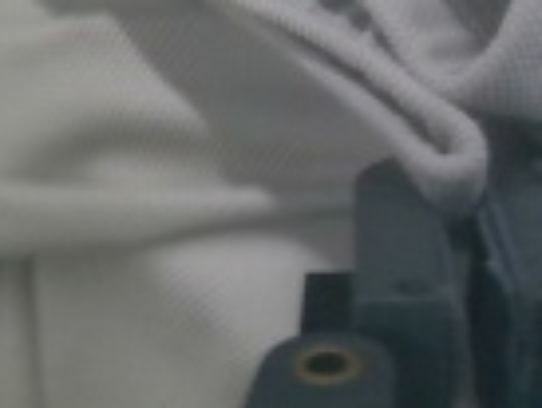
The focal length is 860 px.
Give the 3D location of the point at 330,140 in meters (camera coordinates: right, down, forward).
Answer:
(0.008, -0.008, 0.111)

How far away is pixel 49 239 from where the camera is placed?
123 millimetres

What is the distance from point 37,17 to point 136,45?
0.02 meters

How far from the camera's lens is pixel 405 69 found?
4.12 inches

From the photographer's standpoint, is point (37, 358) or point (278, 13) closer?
point (278, 13)

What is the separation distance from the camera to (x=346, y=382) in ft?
0.22

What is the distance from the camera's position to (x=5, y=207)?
0.413ft

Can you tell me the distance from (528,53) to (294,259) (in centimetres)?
4.0

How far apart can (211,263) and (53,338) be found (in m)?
0.03

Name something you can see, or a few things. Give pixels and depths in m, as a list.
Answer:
- garment (464, 148): 0.096 m

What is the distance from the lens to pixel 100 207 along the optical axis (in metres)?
0.12

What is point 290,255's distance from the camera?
114 millimetres

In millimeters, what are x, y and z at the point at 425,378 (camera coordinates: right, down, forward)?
(14, 15, 75)

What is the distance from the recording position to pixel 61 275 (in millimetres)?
126

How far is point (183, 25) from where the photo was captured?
121 millimetres

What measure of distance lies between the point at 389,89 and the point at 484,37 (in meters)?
0.02
